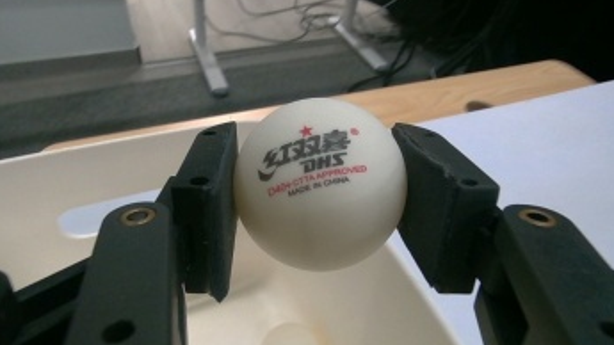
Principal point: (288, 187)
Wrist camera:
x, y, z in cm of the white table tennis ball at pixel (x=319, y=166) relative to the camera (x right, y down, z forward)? (0.8, -0.5, 9.2)
